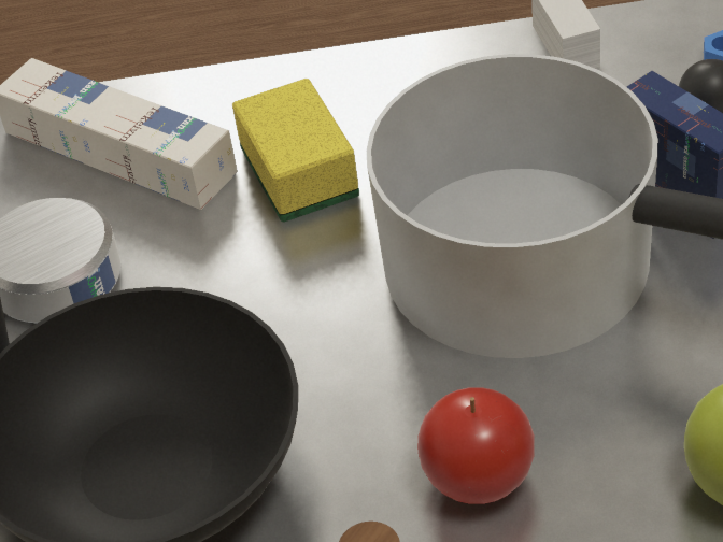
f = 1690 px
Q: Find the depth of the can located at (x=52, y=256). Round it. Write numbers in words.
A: one hundred five centimetres
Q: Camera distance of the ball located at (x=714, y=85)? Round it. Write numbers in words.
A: one hundred nine centimetres
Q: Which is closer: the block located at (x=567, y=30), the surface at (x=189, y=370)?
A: the surface at (x=189, y=370)
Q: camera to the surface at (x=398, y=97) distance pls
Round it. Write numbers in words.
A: one hundred three centimetres
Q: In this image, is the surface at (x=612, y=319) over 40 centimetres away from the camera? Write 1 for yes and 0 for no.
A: 1
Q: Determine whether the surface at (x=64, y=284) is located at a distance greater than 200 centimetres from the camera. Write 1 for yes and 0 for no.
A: 0
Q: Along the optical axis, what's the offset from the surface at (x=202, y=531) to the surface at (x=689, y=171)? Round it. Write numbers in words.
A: sixteen centimetres
